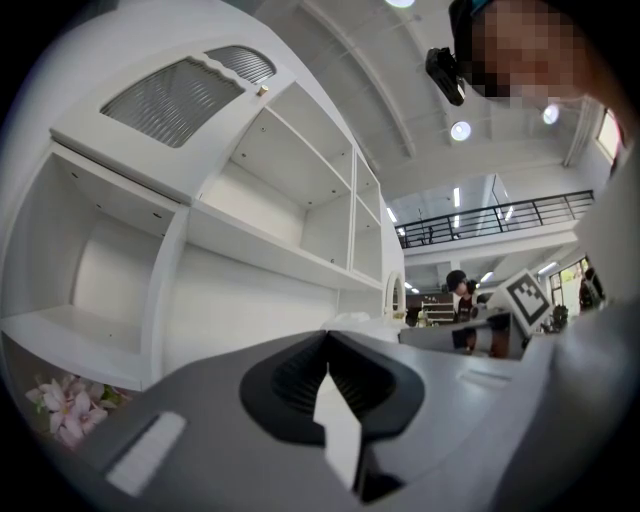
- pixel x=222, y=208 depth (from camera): 16.0 inches
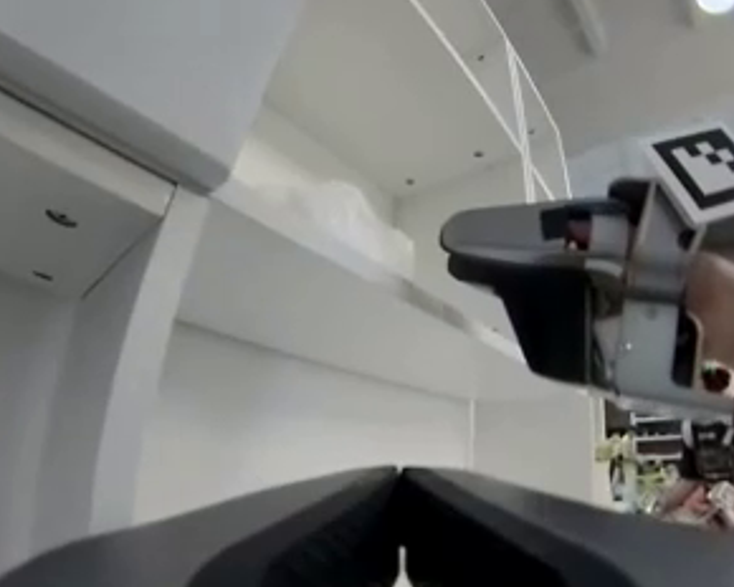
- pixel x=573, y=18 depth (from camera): 143.5 inches
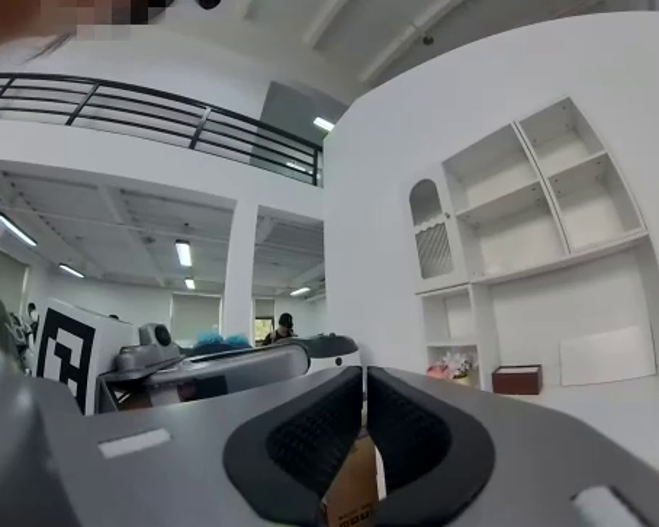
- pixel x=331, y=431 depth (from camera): 3.1 inches
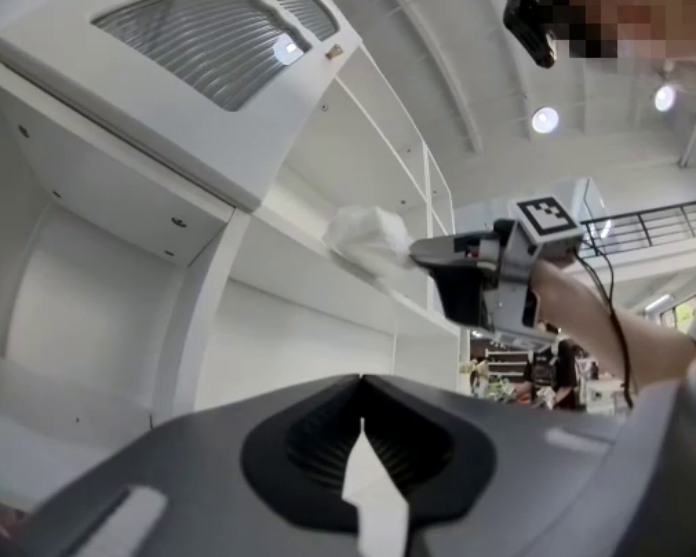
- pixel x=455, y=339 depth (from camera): 24.8 inches
